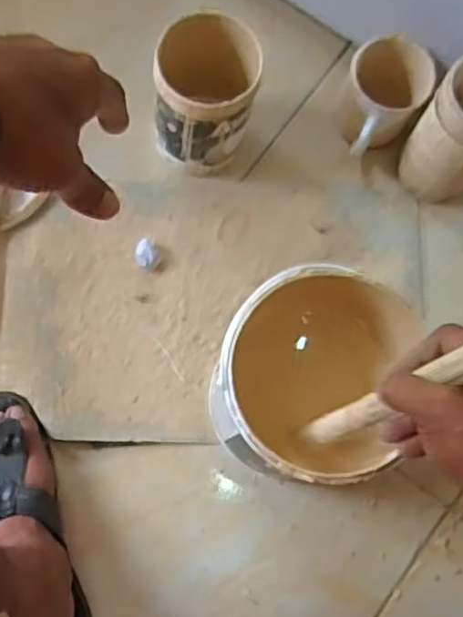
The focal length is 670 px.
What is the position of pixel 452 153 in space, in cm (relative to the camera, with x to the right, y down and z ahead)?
(22.3, -15.5, 73.8)

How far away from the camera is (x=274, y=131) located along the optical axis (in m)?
0.845

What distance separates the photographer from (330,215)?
0.817 m

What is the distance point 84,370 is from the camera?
2.357 ft

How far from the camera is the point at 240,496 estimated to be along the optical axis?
71.4cm

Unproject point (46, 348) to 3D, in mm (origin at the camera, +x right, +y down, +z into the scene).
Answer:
(-201, 44, 715)

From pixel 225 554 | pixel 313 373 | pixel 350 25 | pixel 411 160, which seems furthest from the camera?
pixel 350 25

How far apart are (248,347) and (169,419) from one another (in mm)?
175

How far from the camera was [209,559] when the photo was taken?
0.698 metres

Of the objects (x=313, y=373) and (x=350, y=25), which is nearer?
(x=313, y=373)

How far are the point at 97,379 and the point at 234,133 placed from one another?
301 millimetres

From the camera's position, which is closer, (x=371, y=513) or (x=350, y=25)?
(x=371, y=513)

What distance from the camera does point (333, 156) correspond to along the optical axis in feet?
2.770

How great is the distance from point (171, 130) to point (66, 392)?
30.0 cm

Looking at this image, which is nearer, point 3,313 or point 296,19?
point 3,313

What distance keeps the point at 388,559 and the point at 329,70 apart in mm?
568

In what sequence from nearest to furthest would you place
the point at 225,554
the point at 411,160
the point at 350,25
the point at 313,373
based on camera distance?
the point at 313,373
the point at 225,554
the point at 411,160
the point at 350,25

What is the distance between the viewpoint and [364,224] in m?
0.812

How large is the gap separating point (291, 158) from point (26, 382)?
1.339 ft

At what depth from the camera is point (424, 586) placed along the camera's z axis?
2.320 feet

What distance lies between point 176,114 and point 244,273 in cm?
18.8

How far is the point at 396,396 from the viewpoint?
0.440 meters

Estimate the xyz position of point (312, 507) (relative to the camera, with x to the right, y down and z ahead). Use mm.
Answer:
(85, 213, 713)
